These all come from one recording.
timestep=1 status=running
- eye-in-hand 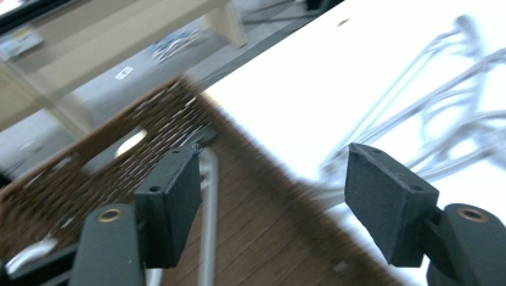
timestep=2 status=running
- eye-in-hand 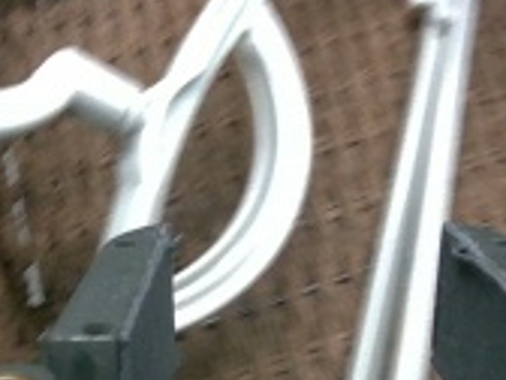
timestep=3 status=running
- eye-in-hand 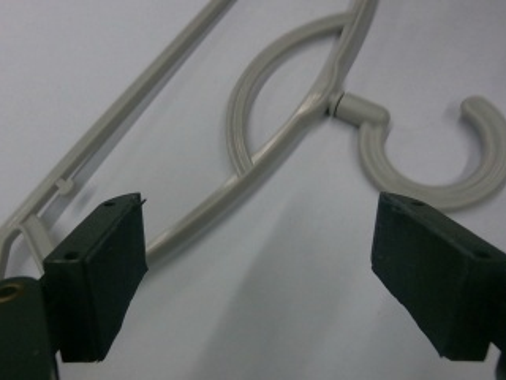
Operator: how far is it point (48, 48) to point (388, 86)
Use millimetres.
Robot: 233 mm.
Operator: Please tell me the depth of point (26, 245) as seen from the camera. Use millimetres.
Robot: 176 mm.
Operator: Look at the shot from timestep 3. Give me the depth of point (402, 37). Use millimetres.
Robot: 203 mm.
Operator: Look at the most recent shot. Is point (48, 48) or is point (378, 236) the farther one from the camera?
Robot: Point (48, 48).
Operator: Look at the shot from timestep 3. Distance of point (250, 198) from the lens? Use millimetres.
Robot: 173 mm.
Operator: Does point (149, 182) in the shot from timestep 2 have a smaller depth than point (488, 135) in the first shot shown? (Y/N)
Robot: Y.
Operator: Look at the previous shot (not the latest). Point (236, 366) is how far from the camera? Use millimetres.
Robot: 219 mm.
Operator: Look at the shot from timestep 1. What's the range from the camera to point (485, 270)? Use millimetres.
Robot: 48 mm.
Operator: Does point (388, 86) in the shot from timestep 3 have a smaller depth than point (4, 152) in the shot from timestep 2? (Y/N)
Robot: Y.
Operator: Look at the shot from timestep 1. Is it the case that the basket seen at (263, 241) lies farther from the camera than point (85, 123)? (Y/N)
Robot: N.
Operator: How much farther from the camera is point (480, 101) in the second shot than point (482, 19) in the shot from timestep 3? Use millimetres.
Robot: 66 mm.
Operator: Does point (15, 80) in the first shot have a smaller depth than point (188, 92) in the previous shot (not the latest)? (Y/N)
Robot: N.
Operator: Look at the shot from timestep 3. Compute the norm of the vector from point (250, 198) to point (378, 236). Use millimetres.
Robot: 82 mm.
